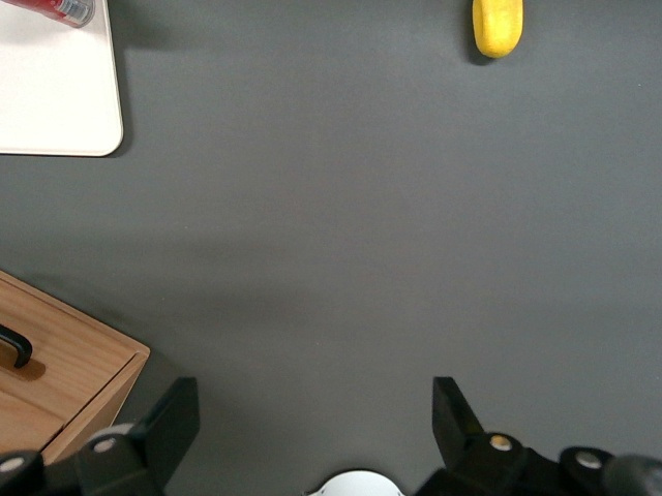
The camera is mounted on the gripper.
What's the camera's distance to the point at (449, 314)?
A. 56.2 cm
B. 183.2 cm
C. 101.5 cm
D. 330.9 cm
A.
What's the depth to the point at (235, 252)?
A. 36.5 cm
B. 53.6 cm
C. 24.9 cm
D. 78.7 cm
B.
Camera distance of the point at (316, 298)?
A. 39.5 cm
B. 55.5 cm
B.
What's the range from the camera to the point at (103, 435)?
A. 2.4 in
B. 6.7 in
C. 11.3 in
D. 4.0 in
D.
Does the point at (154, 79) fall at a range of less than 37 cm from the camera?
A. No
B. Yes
A.
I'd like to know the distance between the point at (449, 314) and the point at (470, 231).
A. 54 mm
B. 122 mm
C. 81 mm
B.
